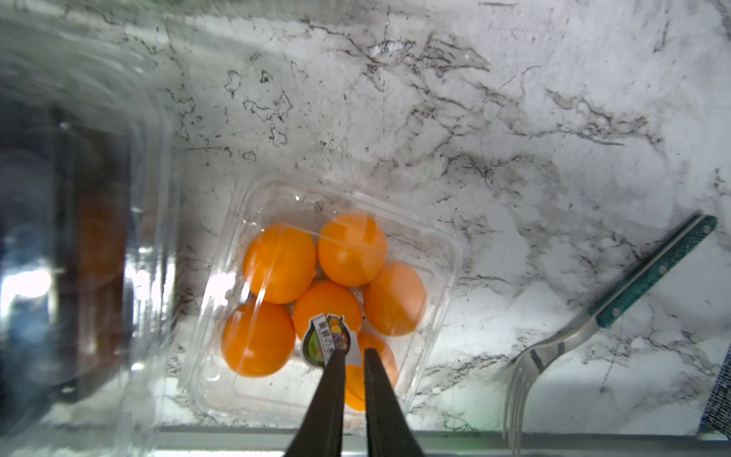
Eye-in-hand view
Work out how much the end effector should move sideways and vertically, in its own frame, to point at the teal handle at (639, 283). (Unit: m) right by 0.201; down by 0.031
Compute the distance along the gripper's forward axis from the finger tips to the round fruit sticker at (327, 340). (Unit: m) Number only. 0.017
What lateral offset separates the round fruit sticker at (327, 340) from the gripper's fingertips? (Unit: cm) left by 1.4
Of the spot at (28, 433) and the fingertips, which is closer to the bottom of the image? the spot at (28, 433)
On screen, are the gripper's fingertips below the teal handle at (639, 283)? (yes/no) yes
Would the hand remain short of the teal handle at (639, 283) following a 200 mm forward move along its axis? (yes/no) no
